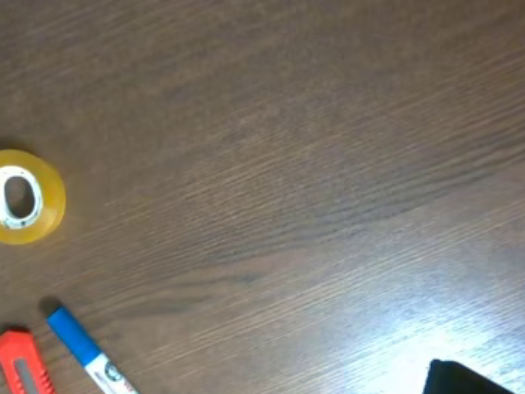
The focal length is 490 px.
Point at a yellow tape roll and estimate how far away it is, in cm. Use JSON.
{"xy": [9, 164], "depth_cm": 29.0}
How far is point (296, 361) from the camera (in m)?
0.314
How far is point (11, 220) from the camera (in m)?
0.296
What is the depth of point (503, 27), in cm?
31.2
